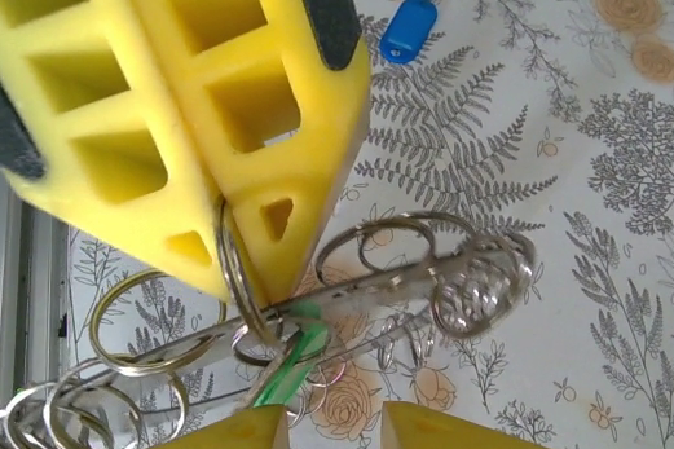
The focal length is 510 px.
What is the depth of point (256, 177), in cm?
7.0
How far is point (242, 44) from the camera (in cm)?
6.4
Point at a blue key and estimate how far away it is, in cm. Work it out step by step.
Location: (410, 25)
Edge pixels: (390, 20), (426, 39)
Span in pixels = sqrt((426 - 390)^2 + (39 - 20)^2) = 41 px
Actual span ≈ 2.2 cm
Distance = focal length * actual span / span in pixels = 510 * 2.2 / 41 = 27.4 cm
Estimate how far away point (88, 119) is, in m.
0.07
